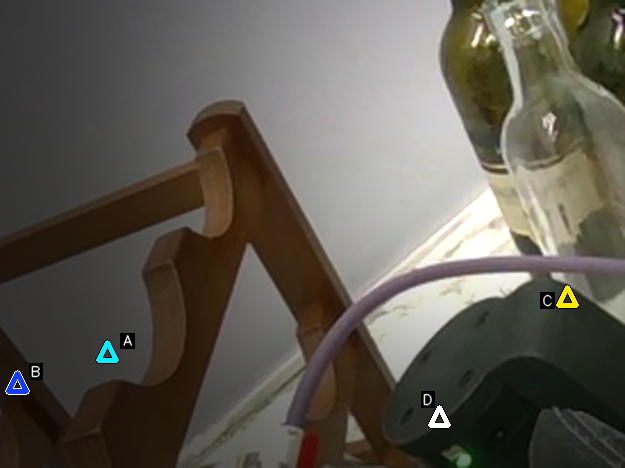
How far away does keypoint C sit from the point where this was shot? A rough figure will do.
286 mm.

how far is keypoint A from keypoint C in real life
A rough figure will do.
Looks like 487 mm.

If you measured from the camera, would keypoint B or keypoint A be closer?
That's keypoint B.

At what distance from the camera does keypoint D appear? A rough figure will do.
282 mm.

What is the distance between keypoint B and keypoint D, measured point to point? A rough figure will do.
It's about 377 mm.

